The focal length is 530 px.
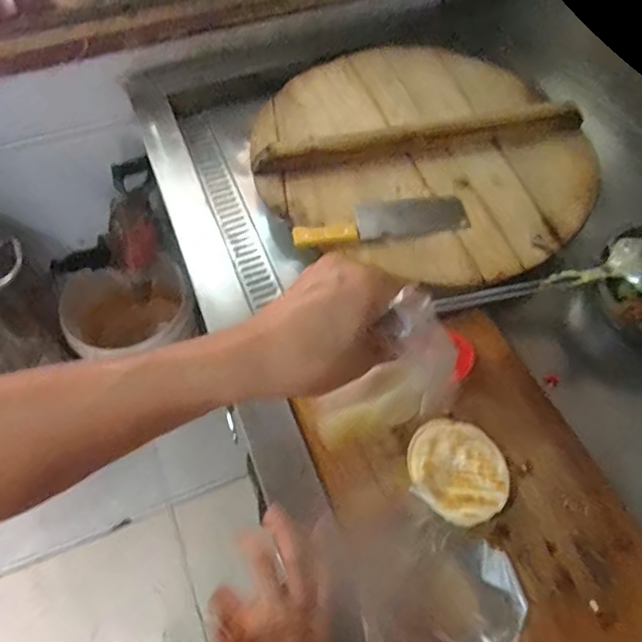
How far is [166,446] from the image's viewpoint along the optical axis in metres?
1.439

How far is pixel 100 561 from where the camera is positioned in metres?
1.344

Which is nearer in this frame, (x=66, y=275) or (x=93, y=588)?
(x=66, y=275)

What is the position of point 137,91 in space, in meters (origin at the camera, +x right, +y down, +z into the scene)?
(-0.367, -0.461, 1.071)

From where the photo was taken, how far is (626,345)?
2.607 ft

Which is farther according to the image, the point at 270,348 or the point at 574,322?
the point at 574,322

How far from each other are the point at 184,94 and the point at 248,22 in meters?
0.189

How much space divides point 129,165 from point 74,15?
0.967 feet

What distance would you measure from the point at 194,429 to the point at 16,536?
0.485 metres

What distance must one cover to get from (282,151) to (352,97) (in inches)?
7.92

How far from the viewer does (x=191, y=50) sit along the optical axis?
105.0 cm

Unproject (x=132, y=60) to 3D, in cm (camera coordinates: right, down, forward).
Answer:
(-36.5, -50.2, 103.2)

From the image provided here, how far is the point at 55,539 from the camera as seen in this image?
1.339 m

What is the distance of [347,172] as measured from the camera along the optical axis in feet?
2.811

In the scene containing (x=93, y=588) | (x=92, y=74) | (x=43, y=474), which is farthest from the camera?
(x=93, y=588)

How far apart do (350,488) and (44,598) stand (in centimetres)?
106.2

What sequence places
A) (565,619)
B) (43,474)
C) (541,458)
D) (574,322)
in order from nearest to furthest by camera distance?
(43,474) < (565,619) < (541,458) < (574,322)

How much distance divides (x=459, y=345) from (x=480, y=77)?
0.592m

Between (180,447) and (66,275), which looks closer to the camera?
(66,275)

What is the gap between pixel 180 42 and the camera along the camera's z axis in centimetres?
103.8

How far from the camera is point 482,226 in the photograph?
81.3cm

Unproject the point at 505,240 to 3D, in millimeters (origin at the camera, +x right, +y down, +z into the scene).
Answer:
(273, -119, 793)

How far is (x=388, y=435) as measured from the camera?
67.6 centimetres
